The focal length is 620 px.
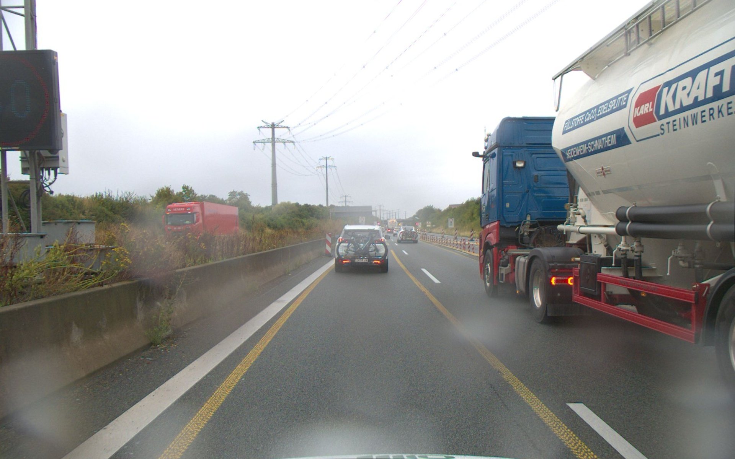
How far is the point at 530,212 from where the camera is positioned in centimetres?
1263

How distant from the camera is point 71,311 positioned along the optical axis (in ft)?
20.0

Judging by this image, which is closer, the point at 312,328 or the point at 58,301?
the point at 58,301

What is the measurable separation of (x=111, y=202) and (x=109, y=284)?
218ft

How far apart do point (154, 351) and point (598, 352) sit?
216 inches

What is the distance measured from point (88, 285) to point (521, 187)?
850cm

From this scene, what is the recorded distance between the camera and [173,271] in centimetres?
946

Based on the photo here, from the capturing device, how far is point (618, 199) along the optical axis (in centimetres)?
765

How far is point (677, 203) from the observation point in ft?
21.2

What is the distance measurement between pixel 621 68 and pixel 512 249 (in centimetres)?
554

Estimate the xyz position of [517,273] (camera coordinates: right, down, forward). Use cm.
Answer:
(284, 90, 1217)

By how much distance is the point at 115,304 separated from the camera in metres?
7.13

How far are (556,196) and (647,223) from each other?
20.6 feet

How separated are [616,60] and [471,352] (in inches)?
157

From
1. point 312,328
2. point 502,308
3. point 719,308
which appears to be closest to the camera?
point 719,308

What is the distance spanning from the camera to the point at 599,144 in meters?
7.63

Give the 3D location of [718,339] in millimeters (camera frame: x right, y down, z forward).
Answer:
(2878, 902, 5154)

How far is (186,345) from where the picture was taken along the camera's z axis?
796 centimetres

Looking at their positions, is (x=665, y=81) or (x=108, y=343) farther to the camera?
(x=108, y=343)

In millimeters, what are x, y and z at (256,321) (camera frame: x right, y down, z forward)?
(-1878, 1463, 9917)

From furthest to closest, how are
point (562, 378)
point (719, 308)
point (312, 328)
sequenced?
point (312, 328) > point (562, 378) > point (719, 308)

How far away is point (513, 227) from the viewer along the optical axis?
12671mm
